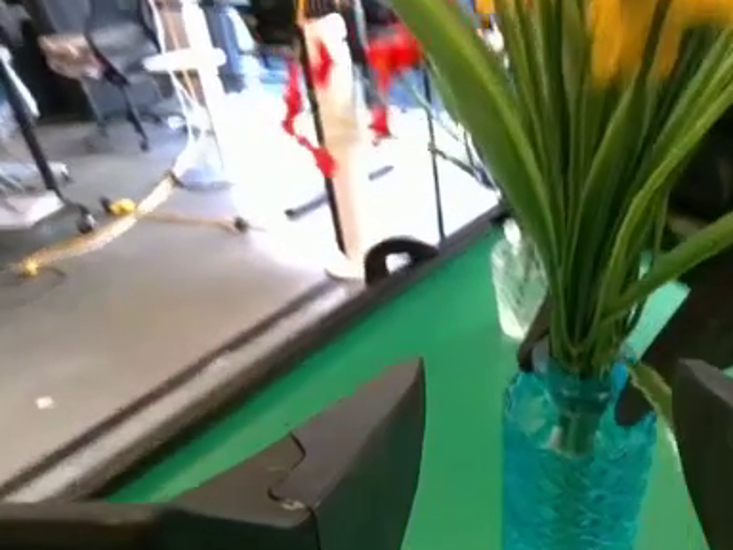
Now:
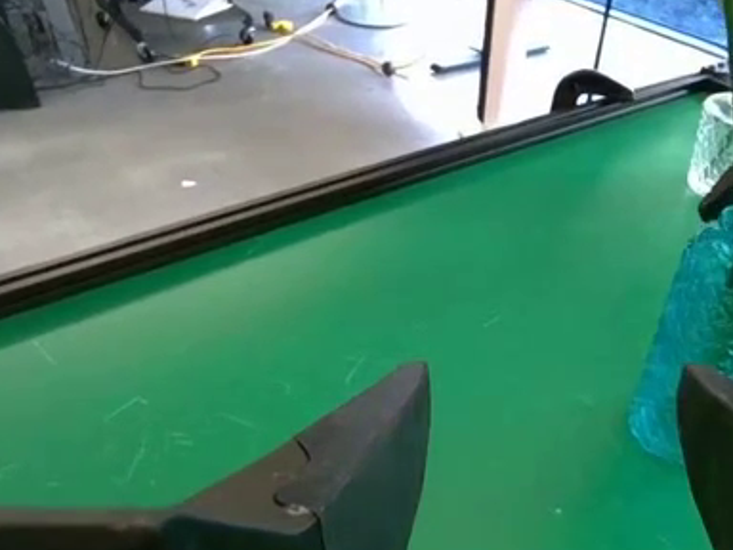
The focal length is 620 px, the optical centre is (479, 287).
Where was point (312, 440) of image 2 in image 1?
on the gripper
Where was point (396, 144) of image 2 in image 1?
[264, 299]
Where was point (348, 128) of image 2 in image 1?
[211, 295]
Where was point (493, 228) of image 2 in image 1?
hidden
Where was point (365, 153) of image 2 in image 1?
[234, 316]
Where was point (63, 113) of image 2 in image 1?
out of view
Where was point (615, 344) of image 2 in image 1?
out of view
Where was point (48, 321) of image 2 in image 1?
out of view
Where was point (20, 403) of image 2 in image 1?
out of view
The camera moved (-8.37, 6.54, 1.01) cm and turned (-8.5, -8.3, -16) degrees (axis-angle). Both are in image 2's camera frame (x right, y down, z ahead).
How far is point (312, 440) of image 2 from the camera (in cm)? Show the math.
Match in image 1: it moves with the camera, so can't triangulate
Depth by eye ≈ 7.8 cm
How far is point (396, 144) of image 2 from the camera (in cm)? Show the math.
Match in image 1: (264, 299)
Lens distortion: small
Corrected for the turn = (264, 299) rotated by (8.5, 8.3, 16) degrees = (375, 163)
Disparity in x = 375 - 396 = -21 px
Pixels from centre = 375 - 479 = -104 px
Depth = (focal length × move right - pixels from centre × move ahead) / disparity = (620 × (-8.37) - (-104) × 1.01) / (-21) = (-5189.4 - (-105.04)) / (-21) = -5084.36 / (-21) = 242.1 cm
